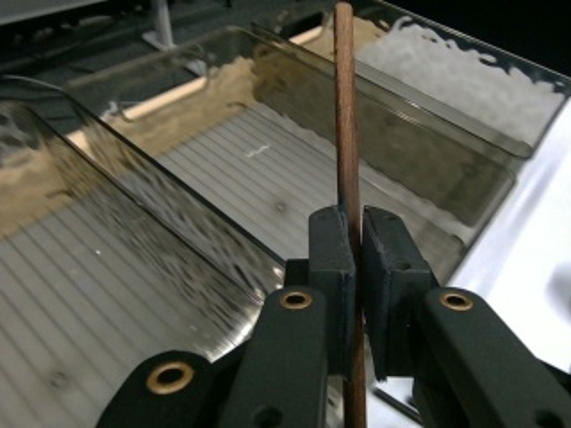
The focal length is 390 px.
Which one's nearer, point column 272, row 396 or point column 257, row 145? Reply in plain English.
Of point column 257, row 145 and point column 272, row 396, the one nearer the lens is point column 272, row 396.
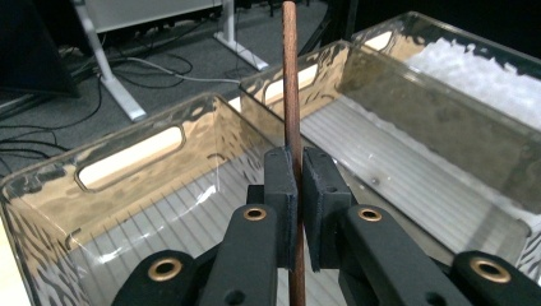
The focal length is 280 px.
Which one's nearer, point column 192, row 198 or point column 214, row 41? Reply in plain English.
Of point column 214, row 41 and point column 192, row 198, the one nearer the lens is point column 192, row 198.
